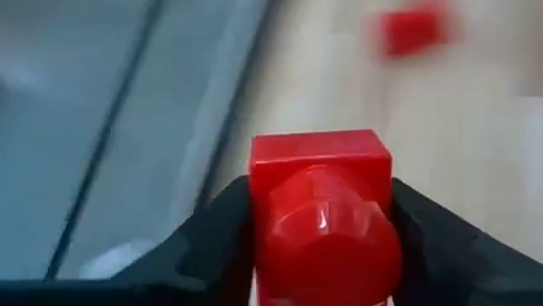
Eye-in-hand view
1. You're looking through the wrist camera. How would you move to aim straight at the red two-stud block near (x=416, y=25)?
Jog 10.9 cm right and 1.3 cm up.
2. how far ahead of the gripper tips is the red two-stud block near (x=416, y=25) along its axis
I'd say 27.9 cm.
